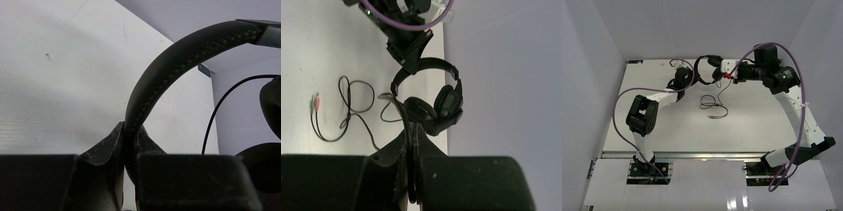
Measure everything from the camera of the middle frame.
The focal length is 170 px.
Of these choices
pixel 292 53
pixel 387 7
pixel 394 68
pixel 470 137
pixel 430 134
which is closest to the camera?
pixel 387 7

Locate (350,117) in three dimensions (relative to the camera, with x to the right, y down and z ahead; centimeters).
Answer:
(-19.9, 2.7, 48.4)

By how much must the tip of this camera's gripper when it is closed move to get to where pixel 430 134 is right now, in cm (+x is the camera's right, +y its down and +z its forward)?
(2.4, 3.6, 20.0)

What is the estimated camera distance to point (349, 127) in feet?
1.58

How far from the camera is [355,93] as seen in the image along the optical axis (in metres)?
0.50

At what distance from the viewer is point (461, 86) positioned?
378mm

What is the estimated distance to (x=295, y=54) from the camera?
407mm

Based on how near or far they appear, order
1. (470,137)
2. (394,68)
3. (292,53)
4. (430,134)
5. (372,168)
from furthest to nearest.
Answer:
(470,137), (394,68), (292,53), (430,134), (372,168)

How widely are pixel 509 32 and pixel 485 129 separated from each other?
329 mm

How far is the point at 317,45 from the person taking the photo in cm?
43.8

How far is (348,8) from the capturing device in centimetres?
49.2

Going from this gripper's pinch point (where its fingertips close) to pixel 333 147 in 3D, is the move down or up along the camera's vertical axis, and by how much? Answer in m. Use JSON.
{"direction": "down", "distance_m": 0.088}

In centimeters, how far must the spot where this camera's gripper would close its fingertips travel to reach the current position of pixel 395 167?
10.6

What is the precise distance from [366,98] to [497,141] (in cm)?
45.2

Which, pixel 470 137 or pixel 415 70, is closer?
pixel 415 70

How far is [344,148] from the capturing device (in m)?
0.47

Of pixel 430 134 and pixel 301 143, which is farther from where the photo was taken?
pixel 301 143

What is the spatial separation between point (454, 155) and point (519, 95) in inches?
13.55

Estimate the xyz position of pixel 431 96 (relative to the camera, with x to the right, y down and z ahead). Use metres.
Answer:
(0.037, -0.045, 0.688)

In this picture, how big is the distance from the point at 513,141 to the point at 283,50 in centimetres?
67.2

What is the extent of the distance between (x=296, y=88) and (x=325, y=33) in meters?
0.16

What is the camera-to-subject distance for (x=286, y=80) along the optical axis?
0.39 m

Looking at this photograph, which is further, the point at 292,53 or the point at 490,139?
the point at 490,139

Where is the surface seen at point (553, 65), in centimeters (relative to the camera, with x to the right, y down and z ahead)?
(36.0, -11.4, 46.2)

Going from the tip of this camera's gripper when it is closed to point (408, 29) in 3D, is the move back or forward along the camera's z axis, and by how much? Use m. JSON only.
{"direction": "forward", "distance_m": 0.154}

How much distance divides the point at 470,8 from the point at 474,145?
52.6cm

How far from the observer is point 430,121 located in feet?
1.11
